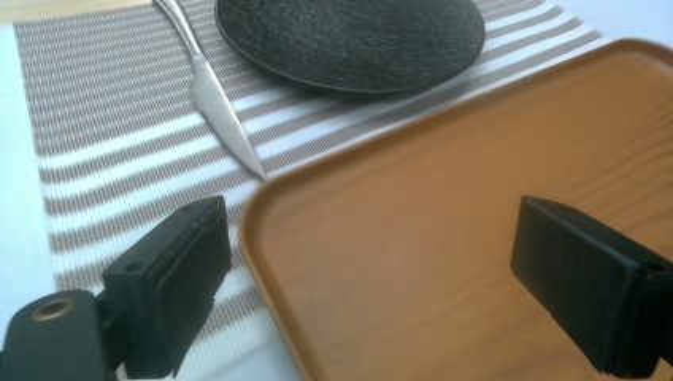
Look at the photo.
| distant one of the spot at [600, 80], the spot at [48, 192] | the spot at [600, 80] |
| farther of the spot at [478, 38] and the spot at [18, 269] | the spot at [478, 38] |
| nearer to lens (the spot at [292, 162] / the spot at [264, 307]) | the spot at [264, 307] |
